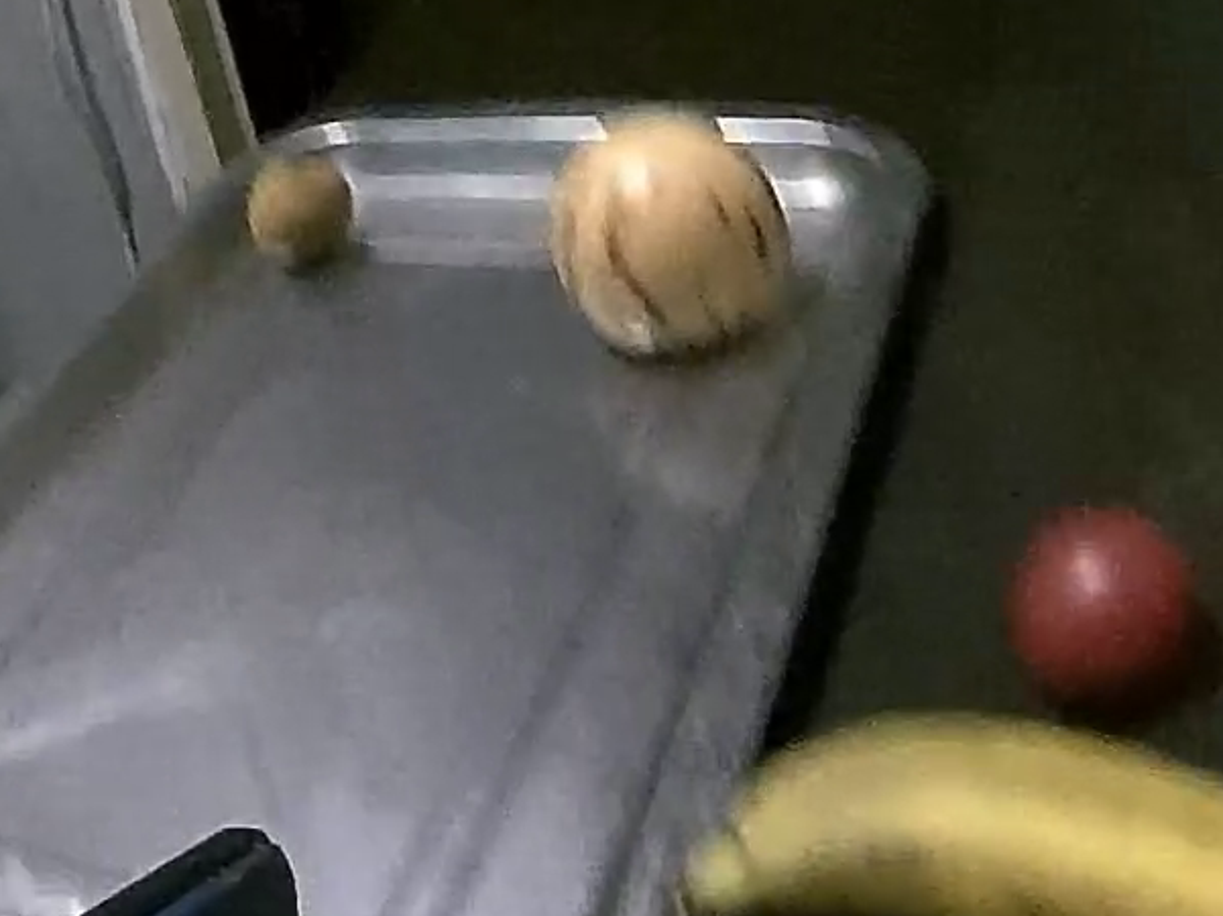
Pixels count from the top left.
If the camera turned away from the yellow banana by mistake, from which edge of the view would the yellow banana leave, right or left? right
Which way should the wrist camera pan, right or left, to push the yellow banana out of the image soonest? left
